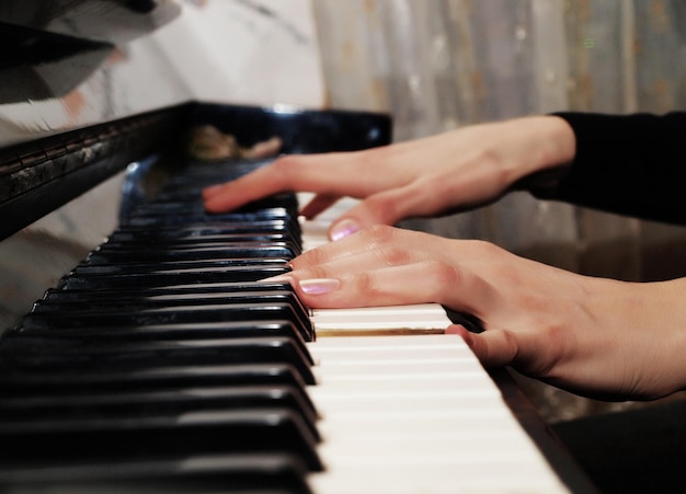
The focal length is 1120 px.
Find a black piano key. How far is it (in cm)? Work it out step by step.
Location: (174, 333)
Edge pixels: (8, 333), (299, 331)
Span in the image = sqrt((299 - 8)^2 + (333 - 331)^2) = 291 px
Actual span ≈ 9.2 cm
Distance from the camera = focal length * actual span / span in the image = 1120 * 9.2 / 291 = 35.4 cm
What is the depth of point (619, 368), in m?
0.399
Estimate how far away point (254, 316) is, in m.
0.365
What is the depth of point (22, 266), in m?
0.390
